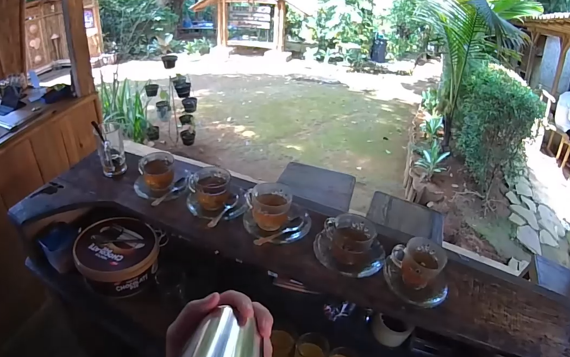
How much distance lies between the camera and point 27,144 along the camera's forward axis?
3.816 ft

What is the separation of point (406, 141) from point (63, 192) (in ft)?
14.503

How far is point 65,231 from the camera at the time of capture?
2.145ft

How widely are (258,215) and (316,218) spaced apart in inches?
5.05

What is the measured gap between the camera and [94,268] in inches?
23.72

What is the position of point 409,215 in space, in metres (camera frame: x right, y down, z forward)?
(0.493, 0.131, 1.251)

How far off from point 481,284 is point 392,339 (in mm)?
226

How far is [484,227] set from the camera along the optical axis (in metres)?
2.505

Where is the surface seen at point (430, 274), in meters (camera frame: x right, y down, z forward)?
(0.262, 0.161, 0.536)

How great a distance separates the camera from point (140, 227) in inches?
28.43

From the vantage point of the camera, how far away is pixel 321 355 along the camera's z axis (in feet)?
1.782

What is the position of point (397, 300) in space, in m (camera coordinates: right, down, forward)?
(0.204, 0.207, 0.542)

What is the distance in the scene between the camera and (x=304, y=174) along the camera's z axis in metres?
1.425

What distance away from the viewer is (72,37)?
1223 millimetres

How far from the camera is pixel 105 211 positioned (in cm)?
73.1

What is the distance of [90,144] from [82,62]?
44.1cm
